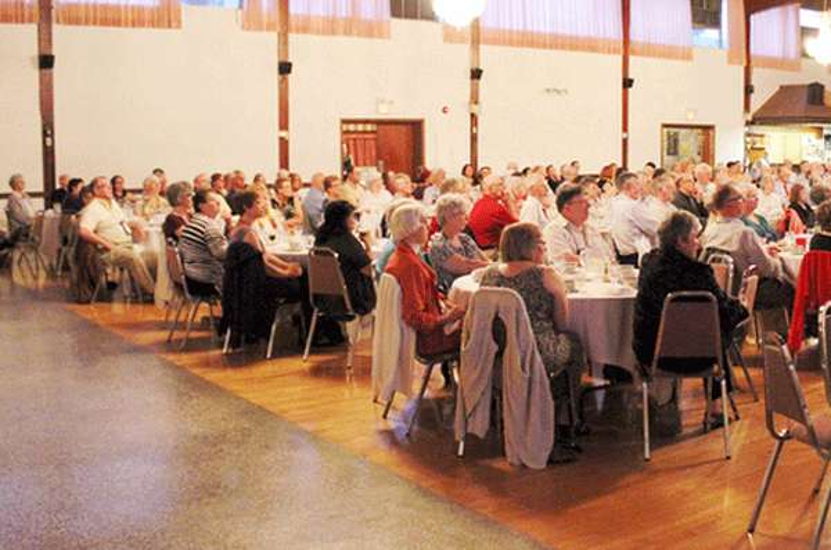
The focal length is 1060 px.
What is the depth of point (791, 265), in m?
7.22
